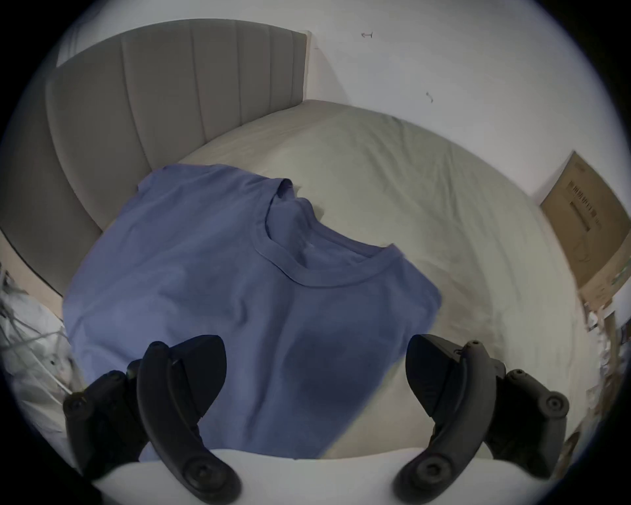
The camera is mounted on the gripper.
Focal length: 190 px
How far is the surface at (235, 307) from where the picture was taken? 0.170 m
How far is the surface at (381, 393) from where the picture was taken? 0.134 m
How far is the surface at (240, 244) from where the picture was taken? 0.214 m
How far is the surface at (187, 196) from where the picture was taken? 0.251 m
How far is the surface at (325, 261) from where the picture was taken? 0.212 m
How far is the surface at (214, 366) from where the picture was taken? 0.070 m
